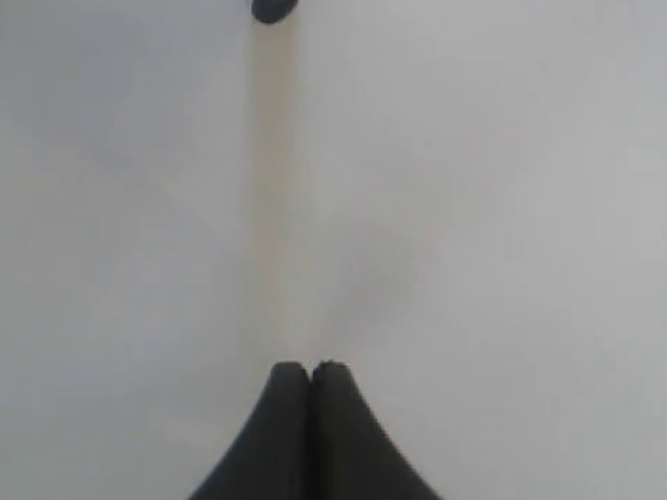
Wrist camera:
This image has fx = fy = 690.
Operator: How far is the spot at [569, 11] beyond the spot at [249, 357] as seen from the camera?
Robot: ~1.7 in
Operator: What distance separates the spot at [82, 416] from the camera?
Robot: ~4.8 in
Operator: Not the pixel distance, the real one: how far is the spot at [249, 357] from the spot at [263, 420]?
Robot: ~1.6 in
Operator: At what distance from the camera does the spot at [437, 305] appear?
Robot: ~6.1 in
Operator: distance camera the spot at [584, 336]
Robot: ~6.7 in
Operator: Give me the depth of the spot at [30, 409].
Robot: ~4.6 in
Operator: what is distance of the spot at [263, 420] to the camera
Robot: ~3.7 in
